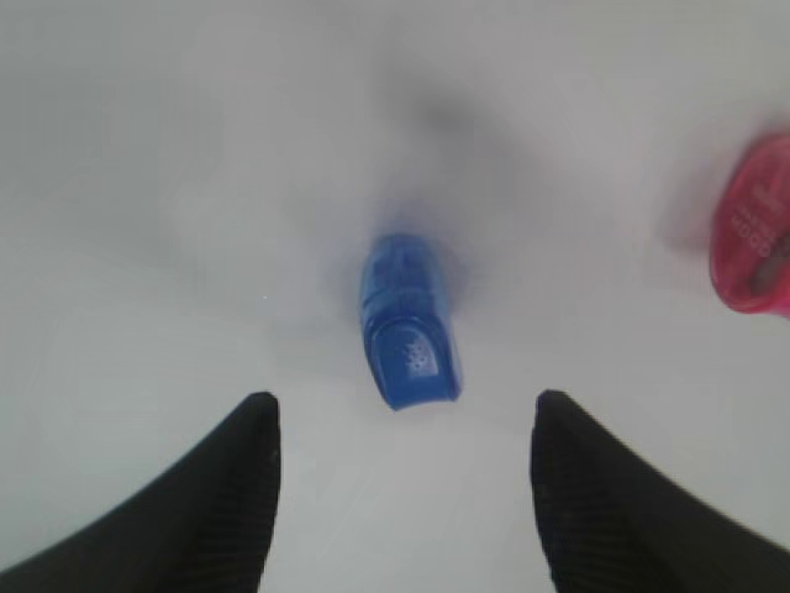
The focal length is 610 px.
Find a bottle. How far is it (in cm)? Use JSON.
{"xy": [407, 336], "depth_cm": 12.6}
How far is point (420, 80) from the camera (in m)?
0.136
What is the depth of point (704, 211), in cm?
15.1
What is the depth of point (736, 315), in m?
0.165
